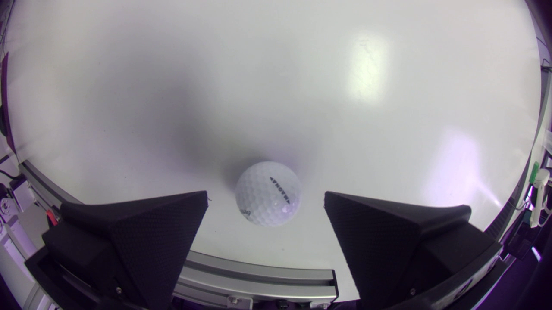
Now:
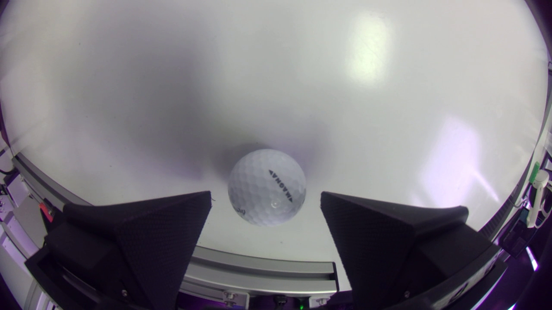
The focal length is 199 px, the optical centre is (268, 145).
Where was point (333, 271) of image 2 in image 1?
[332, 278]
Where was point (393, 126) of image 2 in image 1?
[388, 137]
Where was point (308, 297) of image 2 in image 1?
[309, 302]
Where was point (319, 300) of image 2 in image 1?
[320, 305]
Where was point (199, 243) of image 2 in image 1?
[205, 251]
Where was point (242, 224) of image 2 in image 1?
[244, 232]
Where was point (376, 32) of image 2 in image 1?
[371, 51]
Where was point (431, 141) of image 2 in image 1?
[424, 149]
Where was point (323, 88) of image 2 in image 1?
[323, 104]
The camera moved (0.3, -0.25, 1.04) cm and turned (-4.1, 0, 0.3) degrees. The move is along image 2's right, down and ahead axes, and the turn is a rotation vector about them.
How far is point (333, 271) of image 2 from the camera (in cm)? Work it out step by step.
Same point in image 1: (332, 278)
Lens distortion: too large to triangulate
Estimated depth ≈ 17.3 cm
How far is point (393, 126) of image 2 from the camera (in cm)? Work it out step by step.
Same point in image 1: (388, 137)
Lens distortion: too large to triangulate
Estimated depth ≈ 10.8 cm
